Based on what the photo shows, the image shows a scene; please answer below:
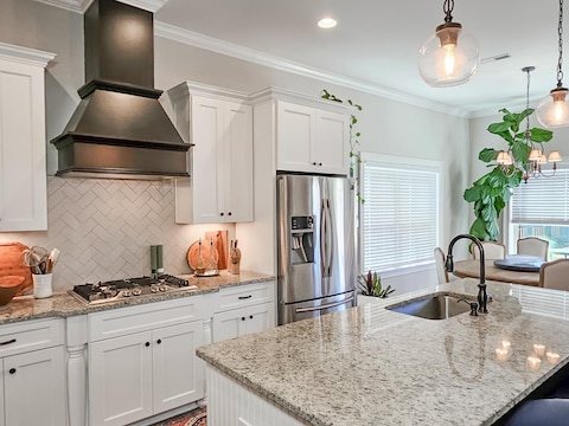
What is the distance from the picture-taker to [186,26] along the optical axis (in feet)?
11.1

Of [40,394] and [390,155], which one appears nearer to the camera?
[40,394]

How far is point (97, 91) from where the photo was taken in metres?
2.75

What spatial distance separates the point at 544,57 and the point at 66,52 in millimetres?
4339

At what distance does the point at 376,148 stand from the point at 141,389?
12.4 feet

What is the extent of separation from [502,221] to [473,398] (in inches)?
227

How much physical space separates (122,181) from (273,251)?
1.31 metres

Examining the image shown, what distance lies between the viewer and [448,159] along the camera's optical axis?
6270 millimetres

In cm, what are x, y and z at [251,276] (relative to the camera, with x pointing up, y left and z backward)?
(-53, 27, -349)

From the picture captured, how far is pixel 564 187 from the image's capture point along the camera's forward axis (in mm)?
5582

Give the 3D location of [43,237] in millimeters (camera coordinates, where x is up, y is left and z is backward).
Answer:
(-167, 1657, -2880)

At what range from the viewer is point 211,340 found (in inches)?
121

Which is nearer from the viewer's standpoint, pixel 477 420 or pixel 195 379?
pixel 477 420

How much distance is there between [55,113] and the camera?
2.91 meters

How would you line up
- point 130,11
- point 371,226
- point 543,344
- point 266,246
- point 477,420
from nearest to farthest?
point 477,420
point 543,344
point 130,11
point 266,246
point 371,226

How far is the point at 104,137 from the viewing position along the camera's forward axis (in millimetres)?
2671

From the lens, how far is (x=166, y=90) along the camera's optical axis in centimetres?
344

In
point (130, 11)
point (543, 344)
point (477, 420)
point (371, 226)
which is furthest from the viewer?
point (371, 226)

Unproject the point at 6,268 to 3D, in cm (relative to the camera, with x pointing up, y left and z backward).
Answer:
(-36, 180, -271)

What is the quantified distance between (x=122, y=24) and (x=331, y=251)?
7.85 ft

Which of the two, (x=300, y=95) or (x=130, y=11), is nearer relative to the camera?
(x=130, y=11)

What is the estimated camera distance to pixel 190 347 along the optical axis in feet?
9.70

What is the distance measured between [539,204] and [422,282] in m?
2.03
